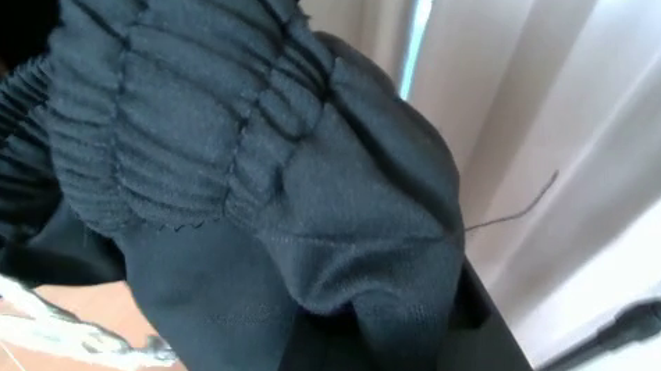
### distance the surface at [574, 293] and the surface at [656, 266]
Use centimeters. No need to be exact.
About 14 cm, straight-line.

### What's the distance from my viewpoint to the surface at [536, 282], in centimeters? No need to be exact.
The camera is 86 cm from the surface at [536, 282].

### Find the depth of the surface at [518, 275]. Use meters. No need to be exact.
It's 0.92 m away.

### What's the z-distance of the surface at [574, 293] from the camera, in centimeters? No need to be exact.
Depth: 77 cm.

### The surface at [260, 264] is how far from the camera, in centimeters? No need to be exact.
It's 14 cm away.

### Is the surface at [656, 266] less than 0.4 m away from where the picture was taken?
No

